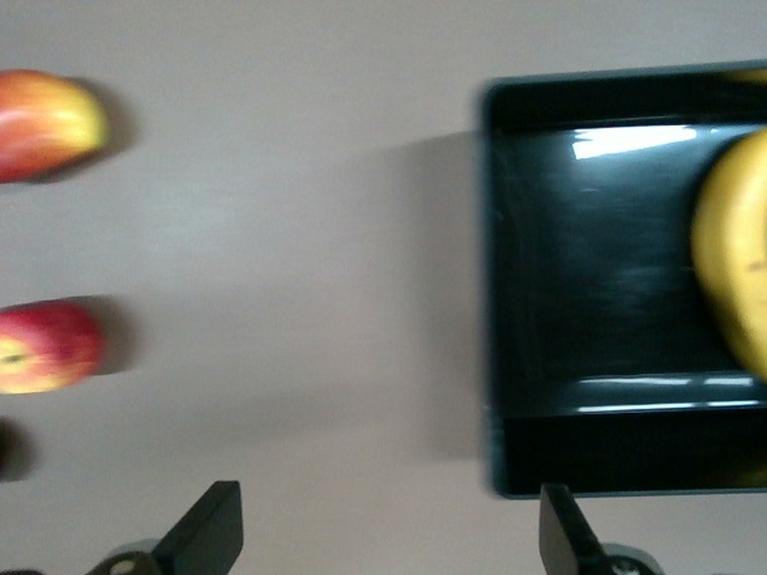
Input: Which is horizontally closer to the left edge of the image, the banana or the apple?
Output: The apple
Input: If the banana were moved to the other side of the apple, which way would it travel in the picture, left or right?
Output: Left
